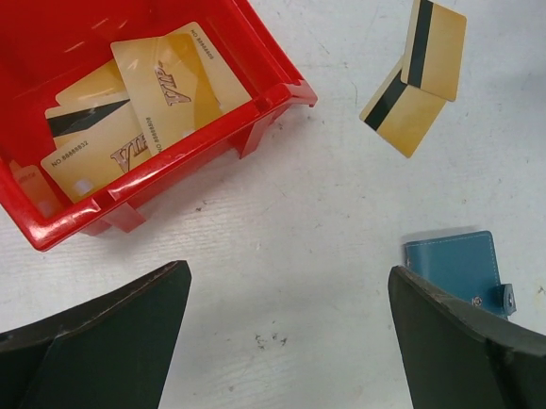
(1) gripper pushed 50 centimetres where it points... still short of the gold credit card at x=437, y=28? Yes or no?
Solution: No.
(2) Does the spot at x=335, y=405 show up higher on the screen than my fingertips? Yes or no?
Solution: No.
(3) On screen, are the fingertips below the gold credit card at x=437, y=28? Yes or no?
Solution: Yes.
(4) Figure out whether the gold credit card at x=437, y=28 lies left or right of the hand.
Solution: Right.
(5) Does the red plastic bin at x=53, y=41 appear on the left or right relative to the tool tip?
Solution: Left.
